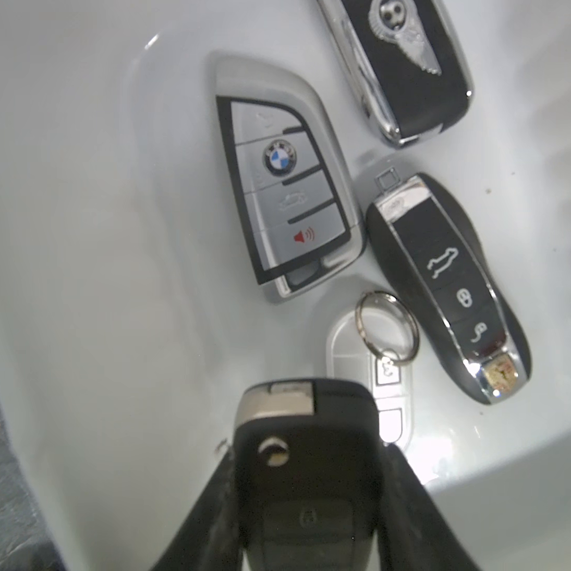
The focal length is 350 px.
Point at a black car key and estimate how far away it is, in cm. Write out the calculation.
Position in the image: (308, 474)
Opposite edges: (235, 474), (381, 474)
Apparent size = 381 - 235 = 146 px
Real size: about 3.1 cm
Depth = focal length * real size / apparent size = 350 * 3.1 / 146 = 7.4 cm
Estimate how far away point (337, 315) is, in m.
0.129
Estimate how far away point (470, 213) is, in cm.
12.7
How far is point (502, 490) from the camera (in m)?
0.135
